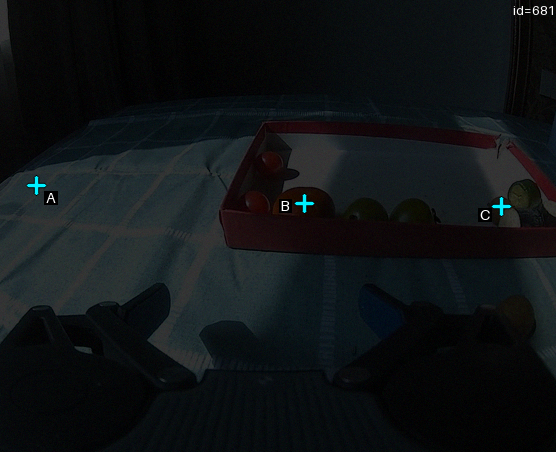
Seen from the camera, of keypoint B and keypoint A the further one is keypoint A.
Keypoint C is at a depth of 22cm.
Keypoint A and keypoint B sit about 38cm from each other.
